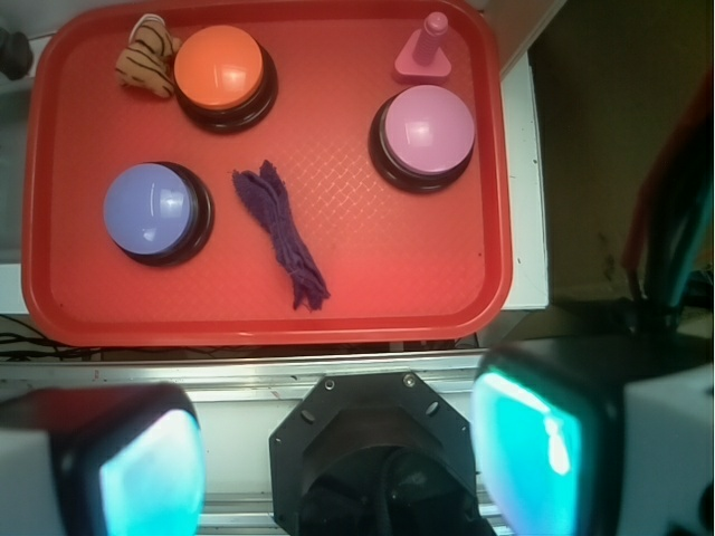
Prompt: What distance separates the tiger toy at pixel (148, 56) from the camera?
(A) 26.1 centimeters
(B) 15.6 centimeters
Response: (A)

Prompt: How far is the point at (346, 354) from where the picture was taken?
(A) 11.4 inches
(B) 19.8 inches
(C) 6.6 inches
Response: (A)

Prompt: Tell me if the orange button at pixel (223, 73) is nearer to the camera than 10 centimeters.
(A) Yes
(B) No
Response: (B)

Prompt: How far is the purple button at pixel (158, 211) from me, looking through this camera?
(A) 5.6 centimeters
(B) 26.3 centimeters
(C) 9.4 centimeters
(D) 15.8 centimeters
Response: (B)

